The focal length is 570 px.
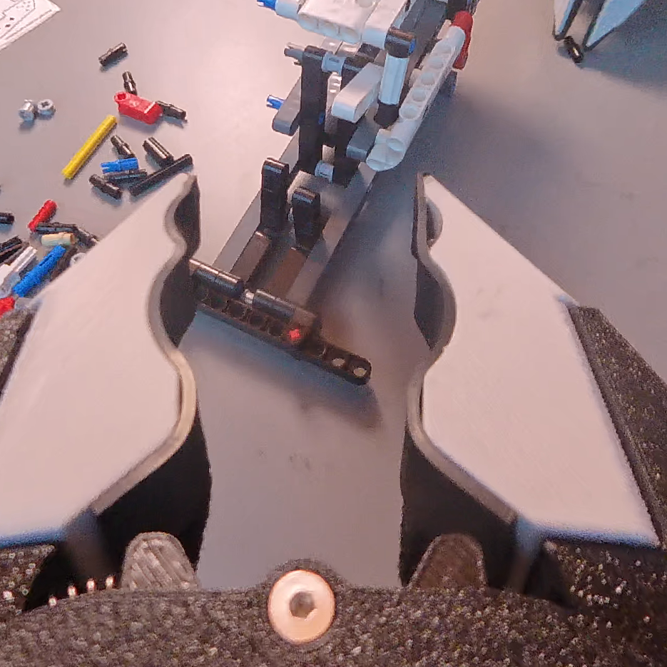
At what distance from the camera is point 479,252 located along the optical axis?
106 mm

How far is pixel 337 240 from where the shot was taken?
0.21 m

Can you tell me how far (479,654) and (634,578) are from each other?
2.1 centimetres

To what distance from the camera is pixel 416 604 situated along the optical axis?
2.28 inches

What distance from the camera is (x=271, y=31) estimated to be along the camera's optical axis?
11.46 inches

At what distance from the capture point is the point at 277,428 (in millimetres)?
199

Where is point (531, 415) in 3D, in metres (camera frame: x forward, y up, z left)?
(0.079, -0.010, -0.026)

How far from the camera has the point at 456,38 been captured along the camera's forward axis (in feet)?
0.67

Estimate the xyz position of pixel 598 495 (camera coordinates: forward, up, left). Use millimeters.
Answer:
(71, -18, -30)

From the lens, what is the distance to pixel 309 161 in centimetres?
20.0

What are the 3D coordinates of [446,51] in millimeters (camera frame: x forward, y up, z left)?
(204, 108, -43)

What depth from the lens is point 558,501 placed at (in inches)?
2.75

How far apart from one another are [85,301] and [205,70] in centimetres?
22.9

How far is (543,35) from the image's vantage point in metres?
0.29
